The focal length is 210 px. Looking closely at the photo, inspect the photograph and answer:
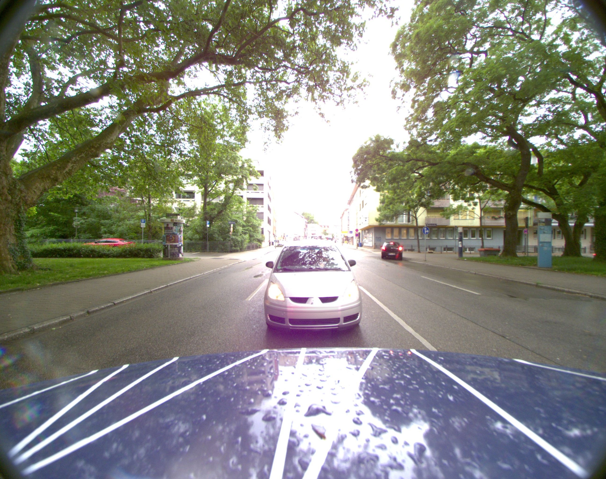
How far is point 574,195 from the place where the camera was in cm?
1004

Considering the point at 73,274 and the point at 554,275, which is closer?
the point at 73,274

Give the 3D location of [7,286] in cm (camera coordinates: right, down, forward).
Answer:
(-851, 128, 610)

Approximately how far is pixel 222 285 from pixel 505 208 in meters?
20.0

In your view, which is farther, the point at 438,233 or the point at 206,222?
the point at 438,233

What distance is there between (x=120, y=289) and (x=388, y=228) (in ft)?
113

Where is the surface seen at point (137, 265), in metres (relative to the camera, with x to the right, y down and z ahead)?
(-9.08, 1.26, 11.57)

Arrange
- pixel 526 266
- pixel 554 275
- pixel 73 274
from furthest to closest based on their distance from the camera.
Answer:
pixel 526 266 → pixel 554 275 → pixel 73 274

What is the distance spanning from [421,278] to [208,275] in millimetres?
9821

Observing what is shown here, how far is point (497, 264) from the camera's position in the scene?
12941 millimetres

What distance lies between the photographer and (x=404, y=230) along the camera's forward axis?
34711 mm

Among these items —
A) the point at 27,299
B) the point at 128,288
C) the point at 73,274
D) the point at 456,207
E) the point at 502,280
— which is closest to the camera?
the point at 27,299

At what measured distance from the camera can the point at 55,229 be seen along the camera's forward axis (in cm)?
2396

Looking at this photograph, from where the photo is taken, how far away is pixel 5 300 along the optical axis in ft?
18.2

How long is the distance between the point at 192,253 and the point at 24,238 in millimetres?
14993

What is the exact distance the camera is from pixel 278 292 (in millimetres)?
3499

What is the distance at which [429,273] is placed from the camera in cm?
1091

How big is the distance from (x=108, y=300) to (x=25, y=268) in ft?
14.6

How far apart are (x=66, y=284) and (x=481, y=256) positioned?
24.4m

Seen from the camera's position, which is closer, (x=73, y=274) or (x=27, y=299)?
(x=27, y=299)

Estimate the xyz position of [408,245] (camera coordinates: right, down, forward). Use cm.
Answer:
(1695, 62, 3471)

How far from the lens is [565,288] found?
23.9 feet

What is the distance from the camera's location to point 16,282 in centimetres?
644
